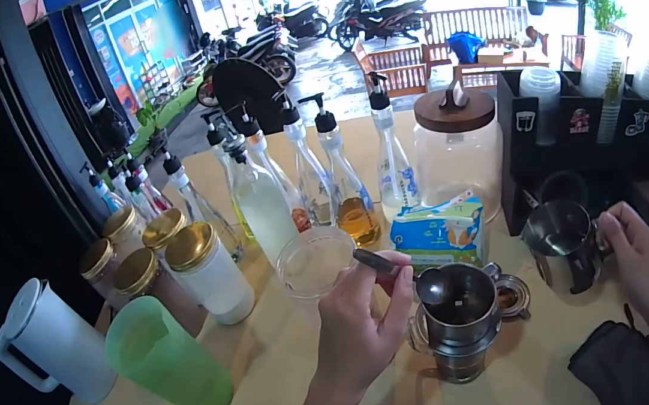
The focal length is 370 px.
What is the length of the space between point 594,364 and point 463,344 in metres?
0.208

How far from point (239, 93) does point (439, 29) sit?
4.361 meters

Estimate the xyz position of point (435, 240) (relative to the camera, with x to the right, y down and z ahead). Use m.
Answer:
(0.163, 0.055, 0.522)

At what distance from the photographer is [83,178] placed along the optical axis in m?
0.715

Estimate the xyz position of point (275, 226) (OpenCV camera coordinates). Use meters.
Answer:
(-0.078, 0.037, 0.576)

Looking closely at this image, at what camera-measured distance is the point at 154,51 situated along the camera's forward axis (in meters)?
7.222

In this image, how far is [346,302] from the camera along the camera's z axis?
26.0 cm

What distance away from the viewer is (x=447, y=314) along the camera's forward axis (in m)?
0.357

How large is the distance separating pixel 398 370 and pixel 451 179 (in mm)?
404

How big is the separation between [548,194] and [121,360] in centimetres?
70.7

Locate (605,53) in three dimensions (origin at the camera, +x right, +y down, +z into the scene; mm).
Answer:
(391, -244, 397)

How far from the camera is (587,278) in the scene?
0.338 m

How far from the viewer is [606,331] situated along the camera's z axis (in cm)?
37.5

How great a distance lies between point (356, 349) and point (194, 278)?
0.385m

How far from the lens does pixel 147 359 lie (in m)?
0.383

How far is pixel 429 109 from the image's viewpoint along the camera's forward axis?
1.737ft

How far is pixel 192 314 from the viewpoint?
0.641 meters
